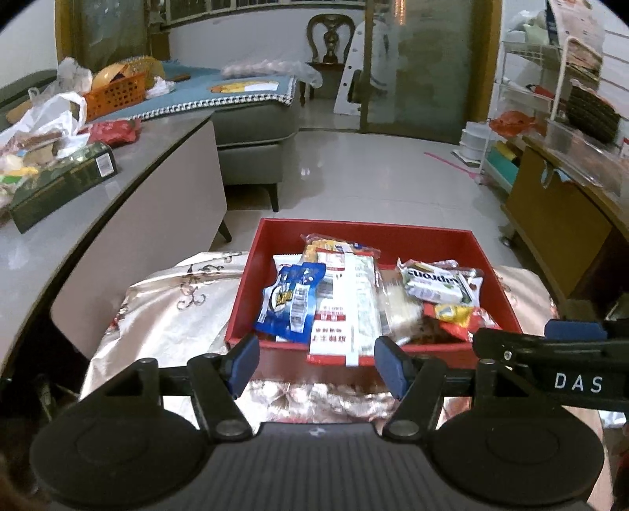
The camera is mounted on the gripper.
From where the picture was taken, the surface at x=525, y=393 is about six centimetres away.
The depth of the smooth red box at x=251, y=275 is thirty centimetres.
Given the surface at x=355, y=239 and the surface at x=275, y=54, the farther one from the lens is the surface at x=275, y=54.
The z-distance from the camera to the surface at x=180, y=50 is two hundred fifteen centimetres.
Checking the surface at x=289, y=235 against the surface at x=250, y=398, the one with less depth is the surface at x=250, y=398.
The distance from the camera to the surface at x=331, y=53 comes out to two hundred seventeen centimetres.
